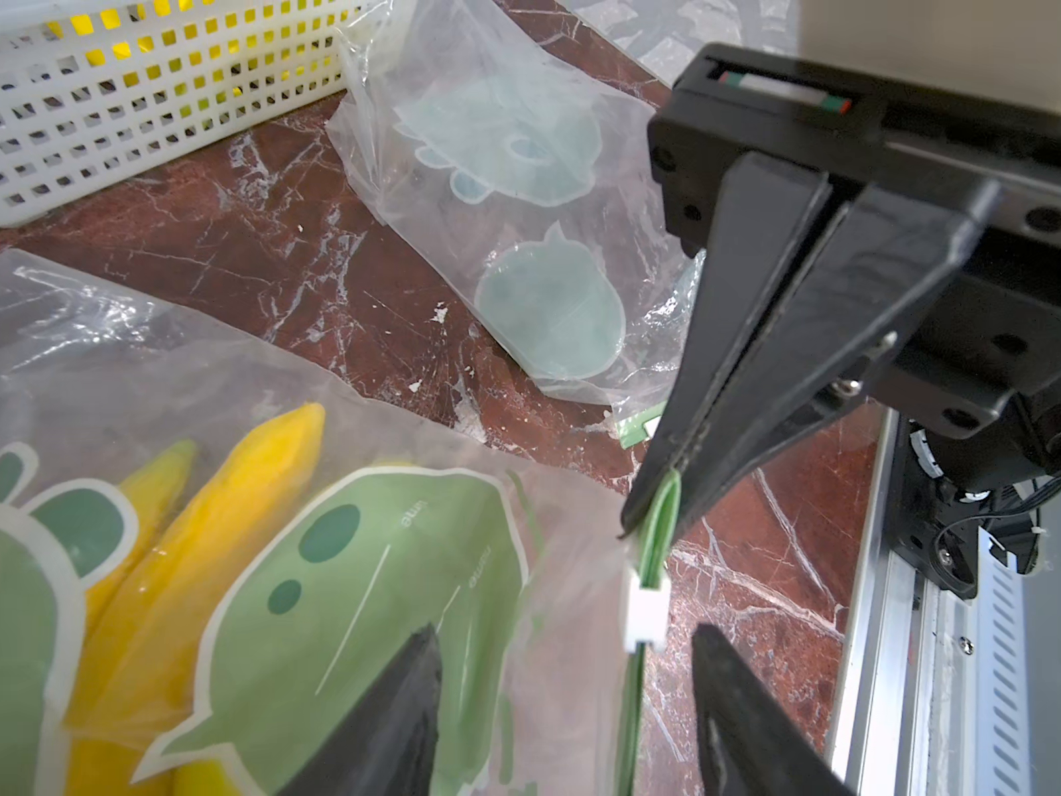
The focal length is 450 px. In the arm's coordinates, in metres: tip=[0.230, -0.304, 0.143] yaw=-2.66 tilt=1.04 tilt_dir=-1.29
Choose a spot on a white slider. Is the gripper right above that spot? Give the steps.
White slider: at (644, 613)
Going straight down, the gripper lands at: (478, 665)
Offset right in the picture ≈ 0.010 m
Offset up in the picture ≈ 0.005 m
Picture right, in the arm's axes = (cos(yaw), sin(yaw)) = (cos(-2.66), sin(-2.66)) = (-0.886, -0.463)
Picture up, in the arm's axes = (-sin(yaw), cos(yaw)) = (0.463, -0.886)
Move = offset right * picture right + offset up * picture up = 0.010 * (-0.886, -0.463) + 0.005 * (0.463, -0.886) = (-0.007, -0.009) m
Target = tip + move = (0.230, -0.304) + (-0.007, -0.009) = (0.223, -0.313) m
Distance to move = sqrt((-0.007)^2 + (-0.009)^2) = 0.011 m
Lined up (within 0.02 m)? 0.011 < 0.02, so yes
